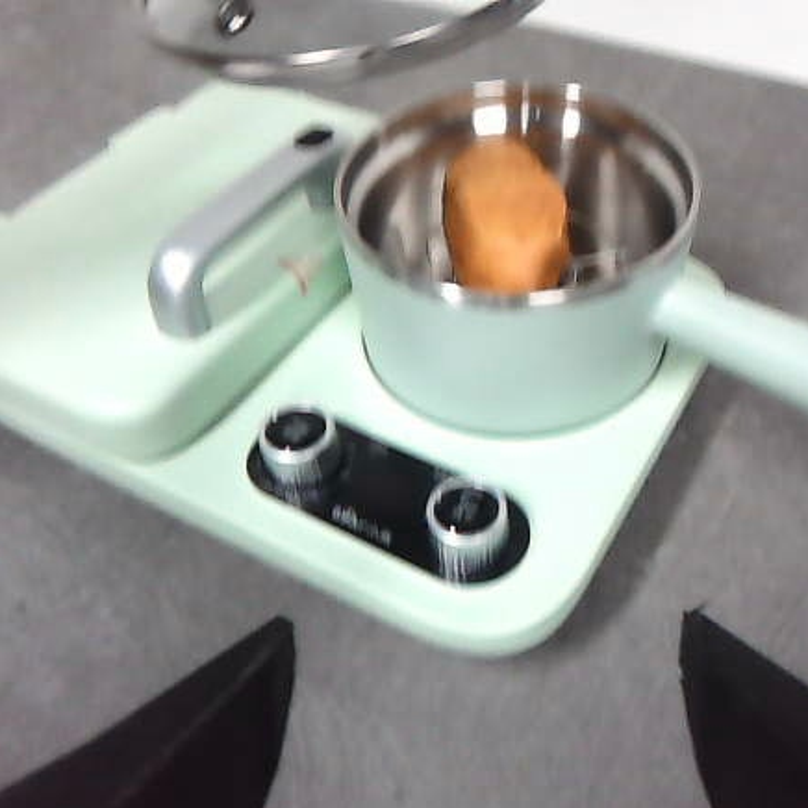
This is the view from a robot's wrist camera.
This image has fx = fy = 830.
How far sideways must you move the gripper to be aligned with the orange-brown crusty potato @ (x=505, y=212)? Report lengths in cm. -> right 0.8 cm
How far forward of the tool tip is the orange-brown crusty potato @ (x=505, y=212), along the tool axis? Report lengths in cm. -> 25.7 cm
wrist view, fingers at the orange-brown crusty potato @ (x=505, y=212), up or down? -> up
